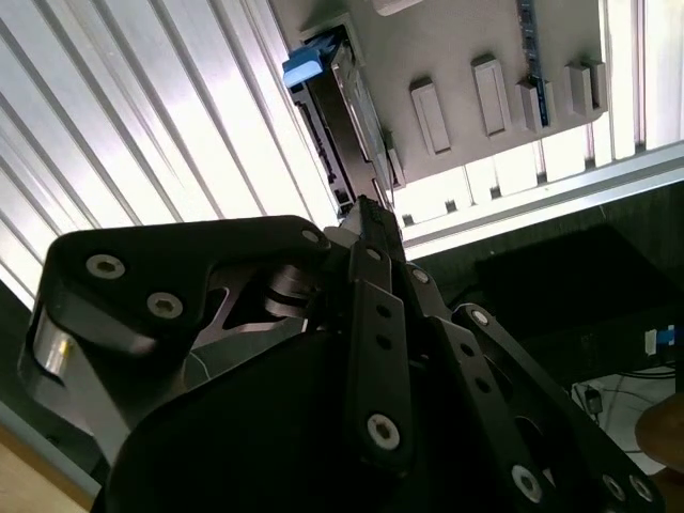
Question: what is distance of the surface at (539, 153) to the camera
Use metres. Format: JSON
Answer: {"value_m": 0.345}

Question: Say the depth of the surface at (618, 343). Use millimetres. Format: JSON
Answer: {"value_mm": 985}

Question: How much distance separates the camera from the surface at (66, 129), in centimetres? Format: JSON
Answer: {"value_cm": 34.6}

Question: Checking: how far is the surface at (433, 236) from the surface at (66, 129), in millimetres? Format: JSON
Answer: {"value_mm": 327}

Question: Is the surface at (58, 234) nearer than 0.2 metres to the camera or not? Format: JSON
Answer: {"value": false}

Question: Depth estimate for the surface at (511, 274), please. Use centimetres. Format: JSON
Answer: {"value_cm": 122.4}

